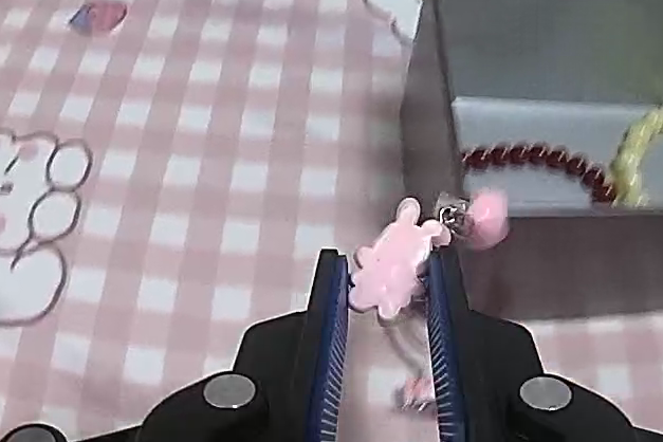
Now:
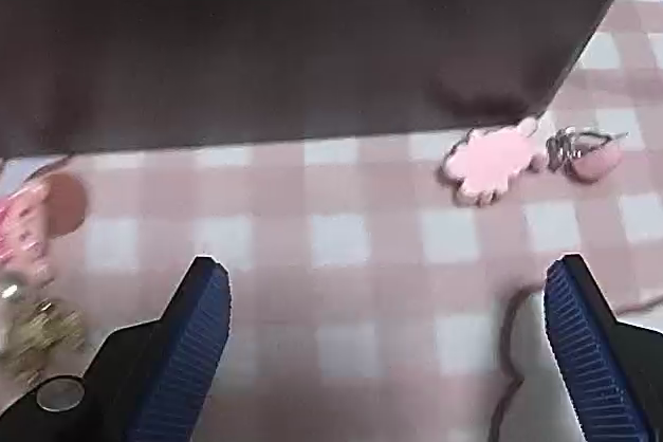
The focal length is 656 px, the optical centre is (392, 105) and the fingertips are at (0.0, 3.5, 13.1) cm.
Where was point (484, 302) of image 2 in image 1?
out of view
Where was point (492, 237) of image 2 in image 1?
out of view
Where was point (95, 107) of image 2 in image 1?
[515, 290]
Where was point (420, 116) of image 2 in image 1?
out of view
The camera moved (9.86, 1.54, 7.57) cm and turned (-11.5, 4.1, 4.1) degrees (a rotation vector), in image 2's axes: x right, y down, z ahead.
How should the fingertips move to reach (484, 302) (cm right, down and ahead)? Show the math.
In image 1: out of view, so can't triangulate
Depth by eye ≈ 13.5 cm
Right of the camera ≈ 2.0 cm
Down from the camera ≈ 4.2 cm
Offset = (right, down, depth) - fingertips = (2.0, 4.2, 13.5) - (0.0, 3.5, 13.1) = (2.0, 0.7, 0.4) cm
Between the fingers? maybe
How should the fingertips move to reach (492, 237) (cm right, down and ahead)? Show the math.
In image 1: out of view, so can't triangulate
Depth by eye ≈ 14.3 cm
Right of the camera = (x - centre x) · depth / focal length = (492 - 392) · 14.3 / 656 = 2.2 cm
Down from the camera = (y - centre y) · depth / focal length = (237 - 105) · 14.3 / 656 = 2.9 cm
Offset = (right, down, depth) - fingertips = (2.2, 2.9, 14.3) - (0.0, 3.5, 13.1) = (2.2, -0.6, 1.2) cm
Between the fingers? maybe
